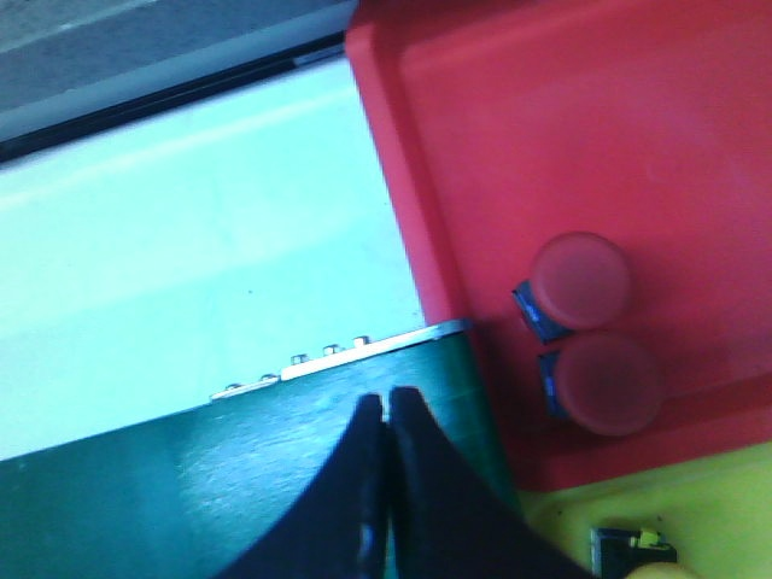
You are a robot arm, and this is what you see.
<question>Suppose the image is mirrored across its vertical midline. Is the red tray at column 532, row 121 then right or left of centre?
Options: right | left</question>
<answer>left</answer>
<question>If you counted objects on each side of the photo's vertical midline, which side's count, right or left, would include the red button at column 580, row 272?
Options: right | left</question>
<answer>right</answer>
